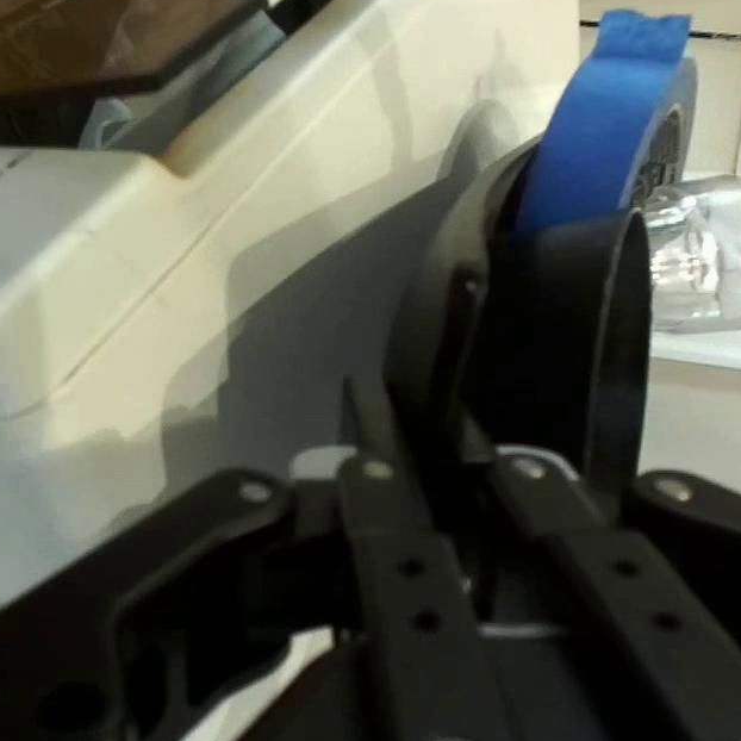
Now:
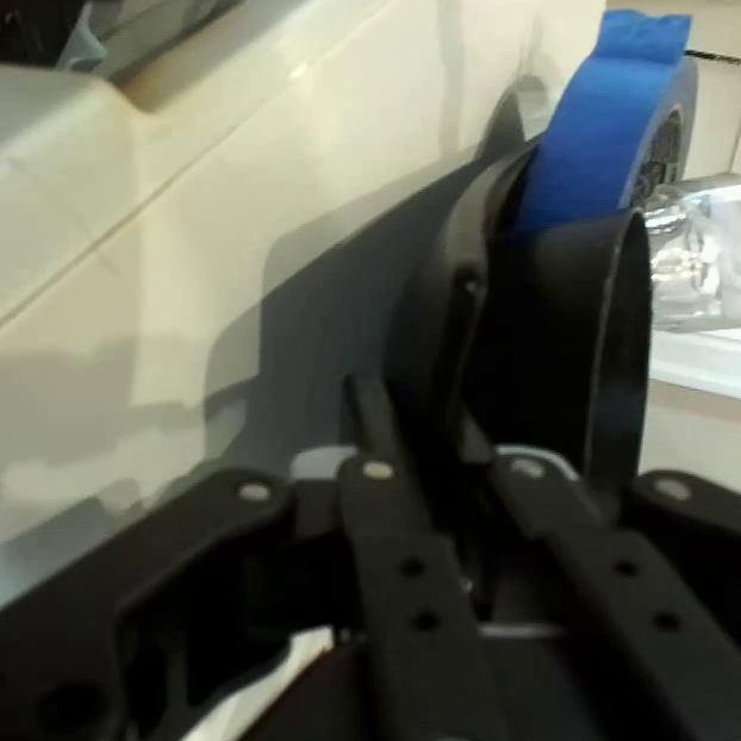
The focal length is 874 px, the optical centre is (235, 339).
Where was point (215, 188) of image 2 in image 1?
[242, 231]
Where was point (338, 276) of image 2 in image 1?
[352, 293]
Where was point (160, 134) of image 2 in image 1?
[195, 193]
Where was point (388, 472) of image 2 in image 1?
on the gripper
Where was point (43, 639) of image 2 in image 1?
on the gripper
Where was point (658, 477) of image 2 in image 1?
on the gripper
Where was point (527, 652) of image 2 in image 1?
on the gripper
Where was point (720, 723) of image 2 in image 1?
on the gripper
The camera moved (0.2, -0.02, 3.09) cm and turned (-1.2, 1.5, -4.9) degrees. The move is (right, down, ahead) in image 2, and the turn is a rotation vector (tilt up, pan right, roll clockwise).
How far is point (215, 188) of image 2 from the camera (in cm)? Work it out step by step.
In image 1: (242, 231)
Lens distortion: small
Corrected for the turn = (242, 231) rotated by (1.2, -1.5, 4.9) degrees = (229, 212)
Shift in y = 212 - 188 = 24 px
Pixels from centre = 212 - 339 = -127 px
Depth = (focal length * move down - pixels from centre * move ahead) / shift = (874 * (-0.02) - (-127) * 3.09) / 24 = (-17.48 - (-392.43)) / 24 = 374.95 / 24 = 15.6 cm
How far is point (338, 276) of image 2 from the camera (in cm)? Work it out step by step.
In image 1: (352, 293)
Lens distortion: small
Corrected for the turn = (352, 293) rotated by (1.2, -1.5, 4.9) degrees = (333, 284)
Shift in y = 284 - 276 = 8 px, too small to triangulate
Estimated depth: about 19.6 cm
